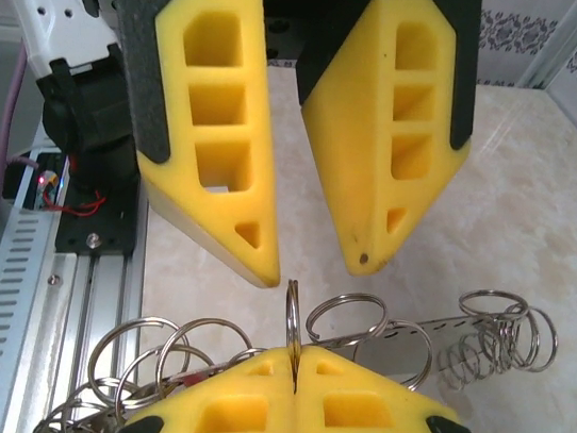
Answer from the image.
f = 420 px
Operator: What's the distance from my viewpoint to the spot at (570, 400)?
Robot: around 15.7 inches
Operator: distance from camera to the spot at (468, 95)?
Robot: around 3.7 inches
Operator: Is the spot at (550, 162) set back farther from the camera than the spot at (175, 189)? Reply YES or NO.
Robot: YES
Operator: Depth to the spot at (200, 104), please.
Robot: around 3.3 inches
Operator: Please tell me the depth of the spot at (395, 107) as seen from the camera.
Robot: around 3.9 inches
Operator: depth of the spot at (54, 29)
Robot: around 12.4 inches
